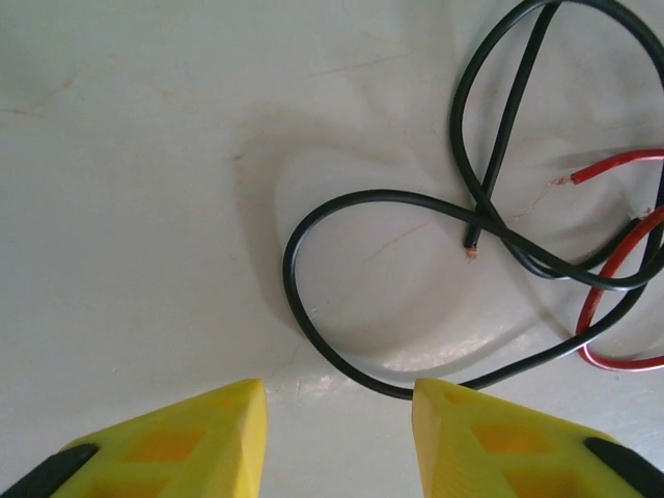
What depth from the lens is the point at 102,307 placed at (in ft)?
0.34

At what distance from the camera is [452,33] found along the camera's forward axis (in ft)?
0.34

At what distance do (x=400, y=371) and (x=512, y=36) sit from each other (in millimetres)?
97

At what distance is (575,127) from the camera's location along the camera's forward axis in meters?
0.11

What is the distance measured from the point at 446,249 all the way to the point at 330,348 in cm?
4.3

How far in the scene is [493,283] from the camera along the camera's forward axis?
0.12 m

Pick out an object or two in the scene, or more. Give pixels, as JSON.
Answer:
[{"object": "black cable", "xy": [308, 325]}, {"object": "red cable", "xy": [591, 305]}]

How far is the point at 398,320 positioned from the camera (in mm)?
117

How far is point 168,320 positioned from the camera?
0.353 ft

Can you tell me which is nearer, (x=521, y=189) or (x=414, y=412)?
(x=414, y=412)

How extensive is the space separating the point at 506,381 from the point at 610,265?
0.04 m

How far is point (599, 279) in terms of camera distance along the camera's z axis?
10.5cm

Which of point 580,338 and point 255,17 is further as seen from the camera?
point 580,338

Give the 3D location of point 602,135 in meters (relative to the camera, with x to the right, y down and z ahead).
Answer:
(0.077, -0.032, 0.116)

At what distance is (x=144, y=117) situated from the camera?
99 mm

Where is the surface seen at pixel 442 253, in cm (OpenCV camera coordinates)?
(3.1, 0.1, 11.5)

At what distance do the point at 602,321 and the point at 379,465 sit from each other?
7.9 cm
